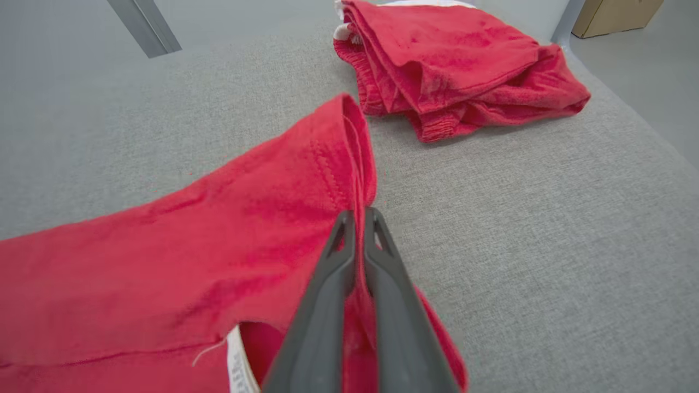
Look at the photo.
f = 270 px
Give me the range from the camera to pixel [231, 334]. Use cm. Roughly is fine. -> 12
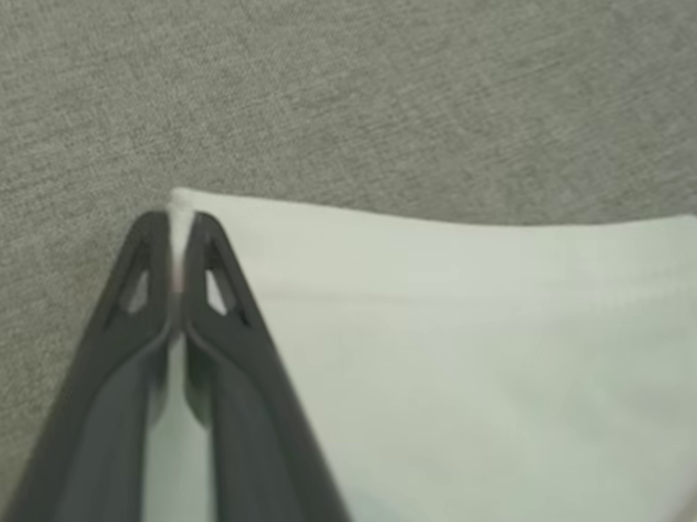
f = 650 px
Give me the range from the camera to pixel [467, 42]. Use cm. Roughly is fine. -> 17
